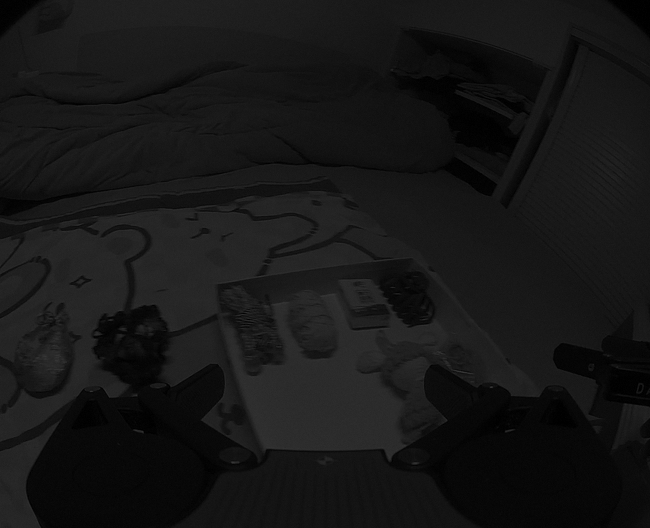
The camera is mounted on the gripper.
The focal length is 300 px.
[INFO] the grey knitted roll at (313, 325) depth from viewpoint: 344 millimeters.
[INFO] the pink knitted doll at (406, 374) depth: 316 millimeters.
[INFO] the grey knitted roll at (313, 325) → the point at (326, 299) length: 91 millimeters.
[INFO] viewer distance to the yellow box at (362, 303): 407 millimeters.
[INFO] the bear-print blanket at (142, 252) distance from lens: 406 millimeters.
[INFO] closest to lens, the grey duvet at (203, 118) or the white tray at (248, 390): The white tray.
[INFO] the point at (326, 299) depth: 429 millimeters.
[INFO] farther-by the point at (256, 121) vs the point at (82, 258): 339 millimeters.
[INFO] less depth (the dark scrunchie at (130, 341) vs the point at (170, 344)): The dark scrunchie at (130, 341).
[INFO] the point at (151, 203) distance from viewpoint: 509 millimeters.
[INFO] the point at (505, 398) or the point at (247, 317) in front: The point at (505, 398).
